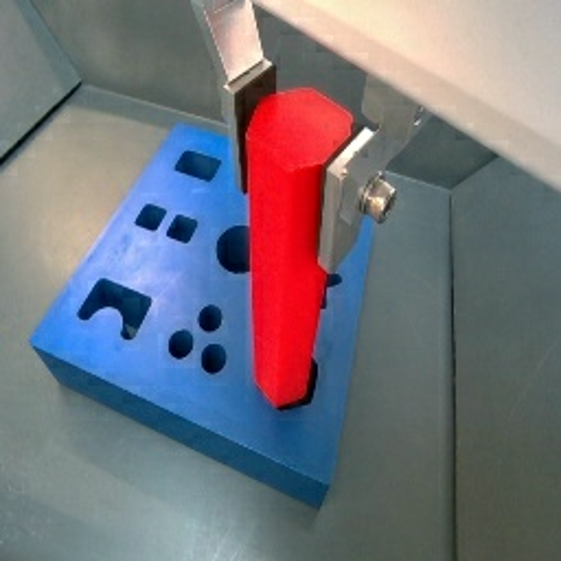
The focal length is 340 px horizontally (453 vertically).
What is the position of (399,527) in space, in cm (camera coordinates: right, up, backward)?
(9.1, -13.4, -24.6)

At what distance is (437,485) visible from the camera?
26.1 centimetres

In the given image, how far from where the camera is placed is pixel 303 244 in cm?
13.1

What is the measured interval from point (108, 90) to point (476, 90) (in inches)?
21.62

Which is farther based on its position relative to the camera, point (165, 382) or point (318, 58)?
point (318, 58)

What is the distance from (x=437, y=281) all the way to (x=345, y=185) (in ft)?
0.951

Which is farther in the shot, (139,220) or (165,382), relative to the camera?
(139,220)

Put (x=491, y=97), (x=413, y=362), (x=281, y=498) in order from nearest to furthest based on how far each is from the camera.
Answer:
(x=491, y=97) → (x=281, y=498) → (x=413, y=362)

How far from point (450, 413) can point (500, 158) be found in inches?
8.95

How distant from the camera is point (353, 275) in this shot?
29.2cm

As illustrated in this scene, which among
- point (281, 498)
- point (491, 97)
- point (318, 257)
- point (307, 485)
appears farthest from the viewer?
point (281, 498)

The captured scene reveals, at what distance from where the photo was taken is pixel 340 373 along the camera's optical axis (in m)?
0.249

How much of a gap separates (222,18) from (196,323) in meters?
0.179

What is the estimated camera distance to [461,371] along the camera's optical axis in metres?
0.297

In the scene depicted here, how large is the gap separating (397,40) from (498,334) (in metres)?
0.273

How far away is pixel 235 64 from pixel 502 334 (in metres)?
0.274

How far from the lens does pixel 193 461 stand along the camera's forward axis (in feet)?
0.859

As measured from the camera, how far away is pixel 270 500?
0.251m

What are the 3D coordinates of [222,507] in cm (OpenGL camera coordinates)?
(-3.8, -12.4, -24.7)

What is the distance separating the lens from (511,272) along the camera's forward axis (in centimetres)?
30.0

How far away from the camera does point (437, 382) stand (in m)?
0.302

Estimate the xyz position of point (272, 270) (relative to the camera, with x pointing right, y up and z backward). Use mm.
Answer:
(-1, 3, -142)
